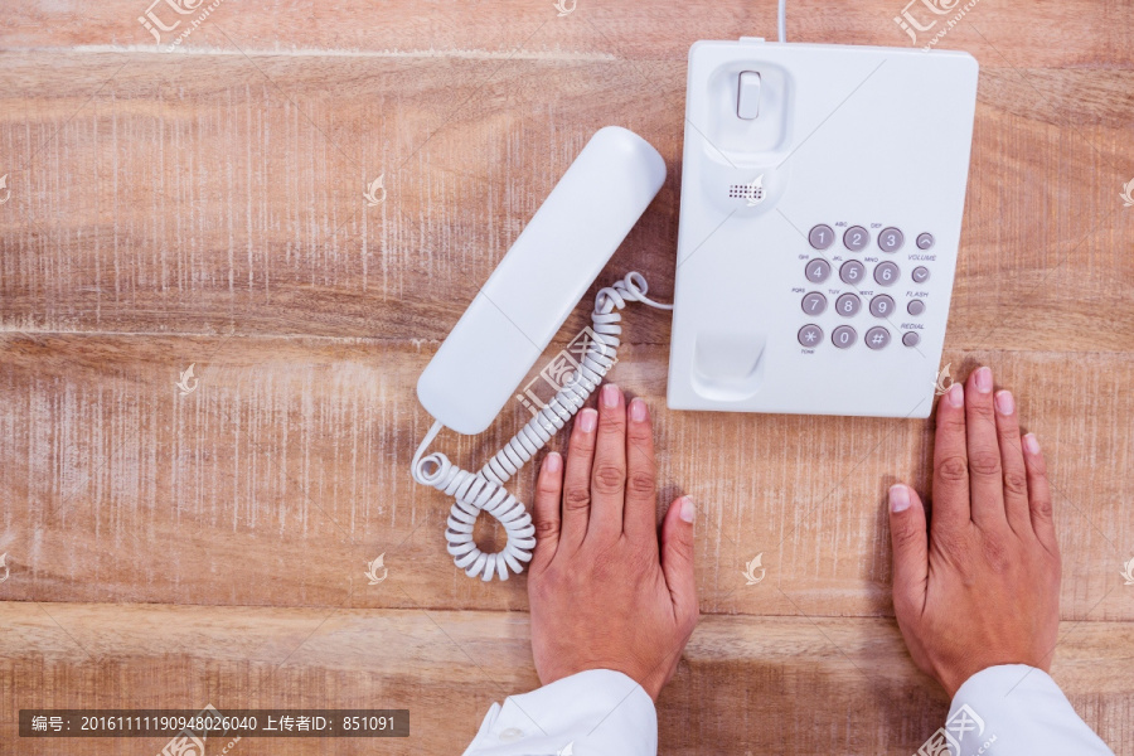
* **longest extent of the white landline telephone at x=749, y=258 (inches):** 14.4
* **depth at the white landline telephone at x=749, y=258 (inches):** 18.1
